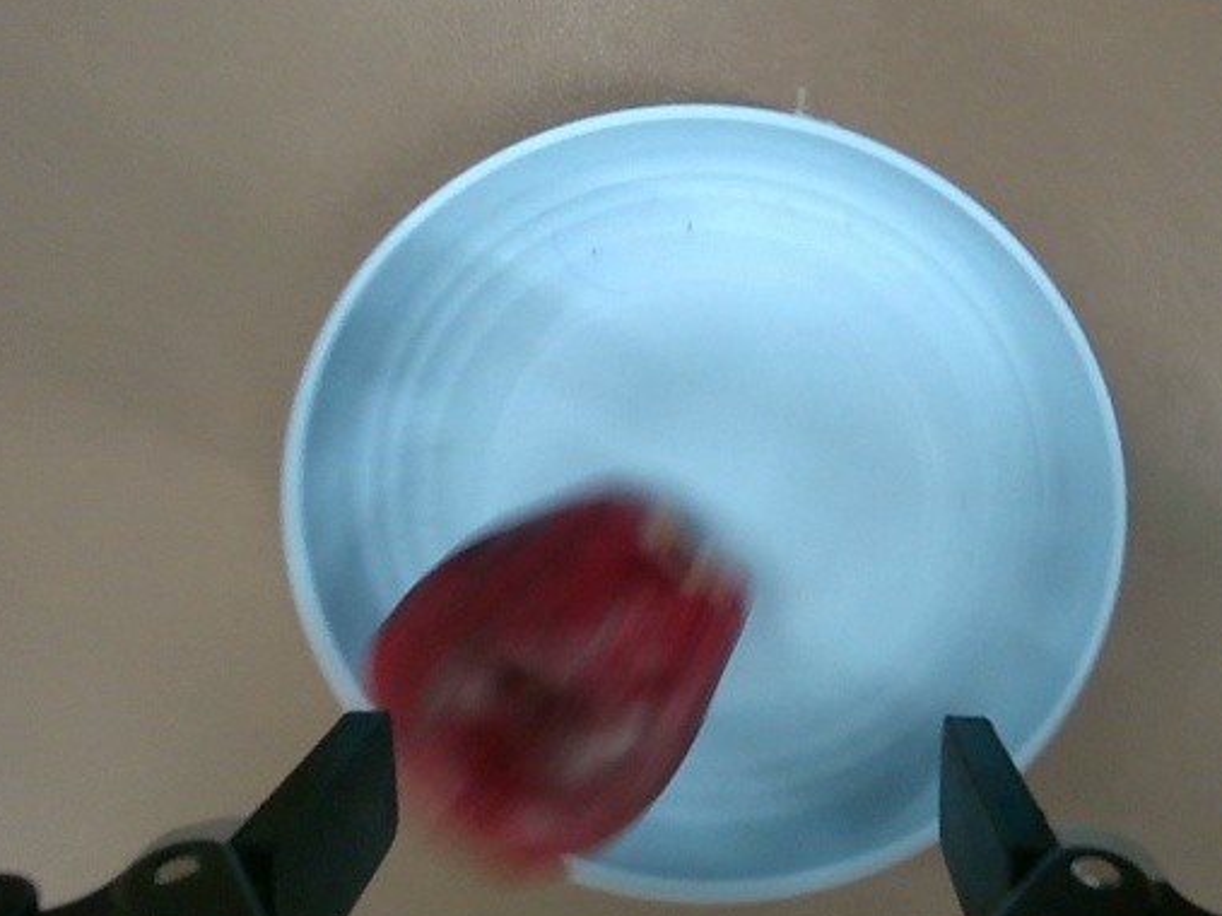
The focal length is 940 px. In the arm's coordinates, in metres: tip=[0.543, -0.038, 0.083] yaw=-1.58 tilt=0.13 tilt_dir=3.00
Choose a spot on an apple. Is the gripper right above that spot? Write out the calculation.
Apple: pixel (565, 678)
Where the gripper would land: (677, 693)
Offset right in the picture ≈ -0.021 m
Offset up in the picture ≈ 0.007 m
Picture right, in the arm's axes = (cos(yaw), sin(yaw)) = (cos(-1.58), sin(-1.58)) = (-0.009, -1.000)
Picture up, in the arm's axes = (-sin(yaw), cos(yaw)) = (1.000, -0.009)
Move = offset right · picture right + offset up · picture up = -0.021 · (-0.009, -1.000) + 0.007 · (1.000, -0.009) = (0.007, 0.021) m
New position = tip + move = (0.543, -0.038) + (0.007, 0.021) = (0.550, -0.017) m
Length of the move = √(0.007² + 0.021²) = 0.022 m
Lined up (within 0.02 m)? 0.022 ≥ 0.02, so no
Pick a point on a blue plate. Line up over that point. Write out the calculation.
Blue plate: pixel (912, 384)
Where the gripper would land: (677, 693)
Offset right in the picture ≈ 0.057 m
Offset up in the picture ≈ 0.054 m
Picture right, in the arm's axes = (cos(yaw), sin(yaw)) = (cos(-1.58), sin(-1.58)) = (-0.009, -1.000)
Picture up, in the arm's axes = (-sin(yaw), cos(yaw)) = (1.000, -0.009)
Move = offset right · picture right + offset up · picture up = 0.057 · (-0.009, -1.000) + 0.054 · (1.000, -0.009) = (0.053, -0.057) m
New position = tip + move = (0.543, -0.038) + (0.053, -0.057) = (0.596, -0.095) m
Length of the move = √(0.053² + (-0.057)²) = 0.078 m
Already lined up (within 0.02 m)? 0.078 ≥ 0.02, so no
